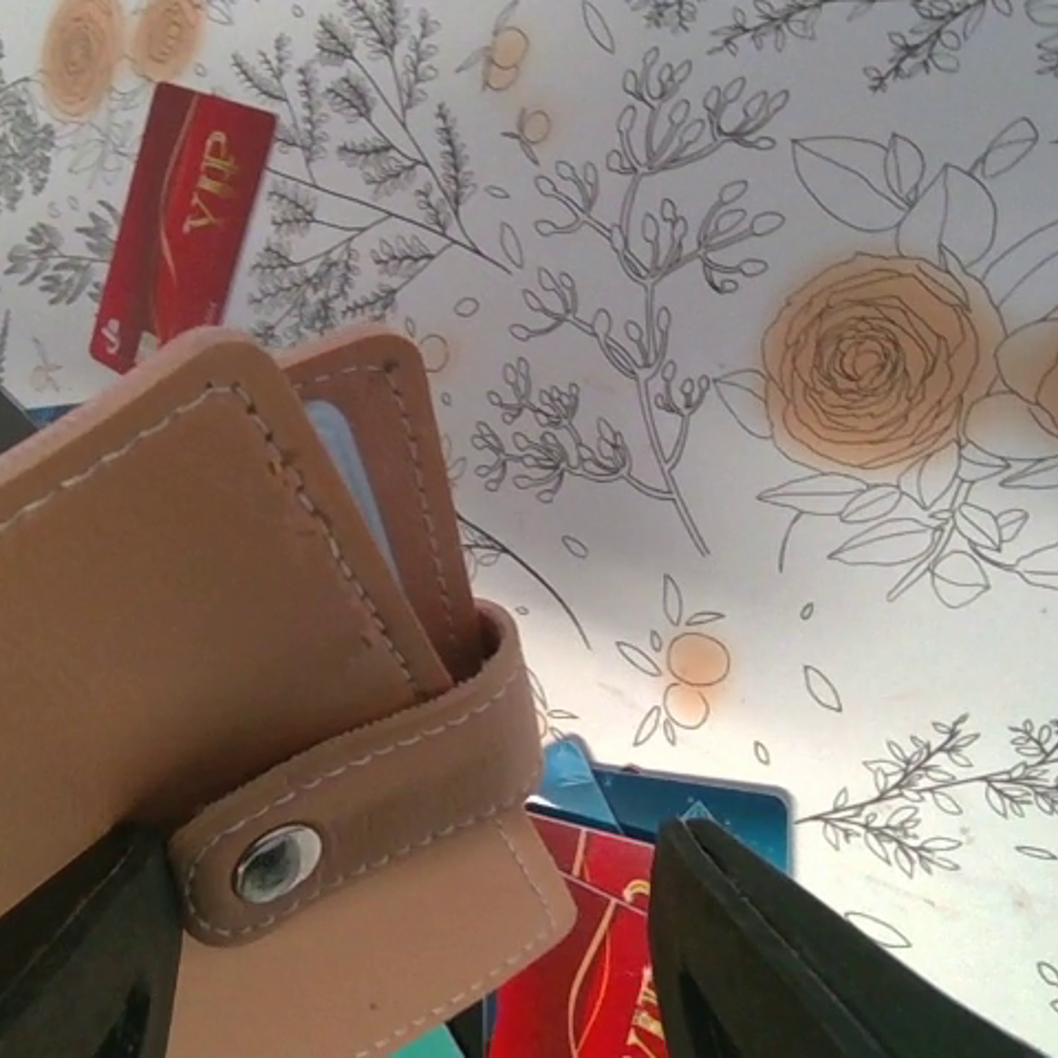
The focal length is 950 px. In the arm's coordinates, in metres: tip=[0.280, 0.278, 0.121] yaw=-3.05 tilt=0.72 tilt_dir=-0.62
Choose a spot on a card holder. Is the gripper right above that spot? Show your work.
Card holder: at (120, 640)
Spot straight below the gripper: (462, 855)
Offset right in the image ≈ -0.010 m
Offset up in the image ≈ 0.025 m
Image right, in the arm's axes = (cos(yaw), sin(yaw)) = (cos(-3.05), sin(-3.05)) = (-0.996, -0.091)
Image up, in the arm's axes = (-sin(yaw), cos(yaw)) = (0.091, -0.996)
Move = offset right × image right + offset up × image up = -0.010 × (-0.996, -0.091) + 0.025 × (0.091, -0.996) = (0.012, -0.024) m
Goal = tip + move = (0.280, 0.278) + (0.012, -0.024) = (0.292, 0.254) m
Length of the move = √(0.012² + (-0.024)²) = 0.027 m
Lined up (within 0.02 m)? 0.027 ≥ 0.02, so no
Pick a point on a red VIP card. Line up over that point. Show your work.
Red VIP card: at (206, 148)
Spot straight below the gripper: (462, 855)
Offset right in the image ≈ -0.147 m
Offset up in the image ≈ 0.145 m
Image right, in the arm's axes = (cos(yaw), sin(yaw)) = (cos(-3.05), sin(-3.05)) = (-0.996, -0.091)
Image up, in the arm's axes = (-sin(yaw), cos(yaw)) = (0.091, -0.996)
Move = offset right × image right + offset up × image up = -0.147 × (-0.996, -0.091) + 0.145 × (0.091, -0.996) = (0.160, -0.131) m
Goal = tip + move = (0.280, 0.278) + (0.160, -0.131) = (0.440, 0.147) m
Length of the move = √(0.160² + (-0.131)²) = 0.207 m
Lined up before the move (within 0.02 m)? 0.207 ≥ 0.02, so no
